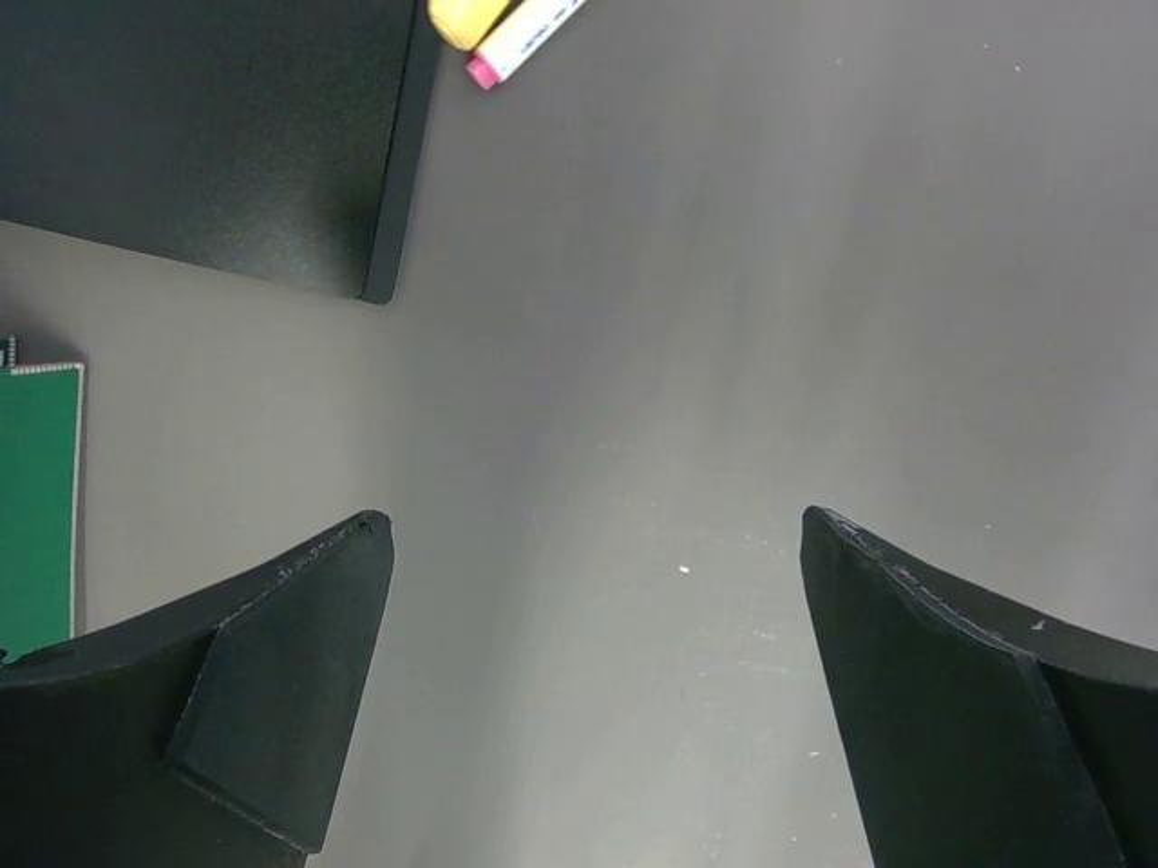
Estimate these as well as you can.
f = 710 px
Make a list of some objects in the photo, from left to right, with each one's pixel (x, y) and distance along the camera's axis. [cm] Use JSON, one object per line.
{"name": "green notebook", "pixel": [40, 405], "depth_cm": 24.7}
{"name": "white pink marker", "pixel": [522, 47], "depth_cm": 23.3}

